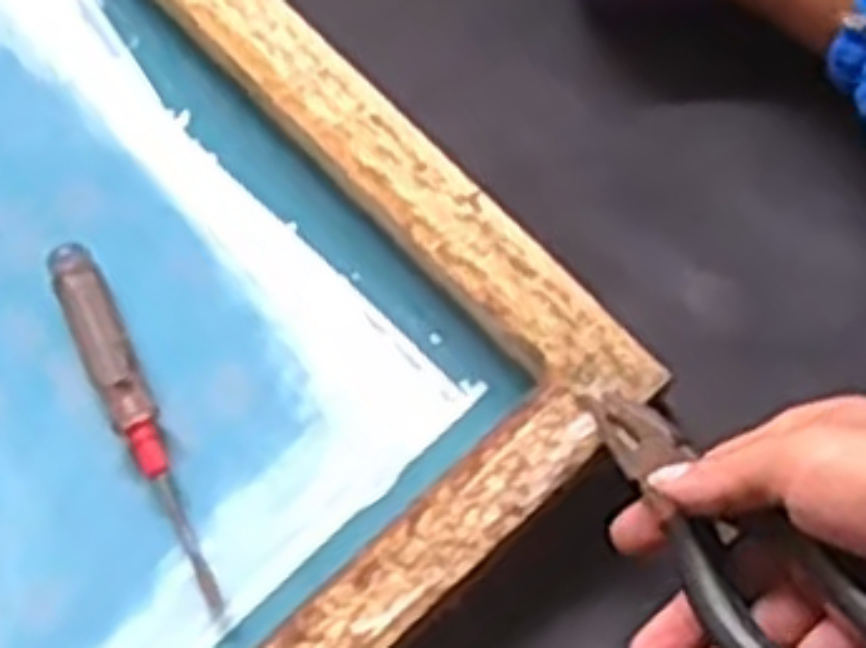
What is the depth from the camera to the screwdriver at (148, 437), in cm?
66.7
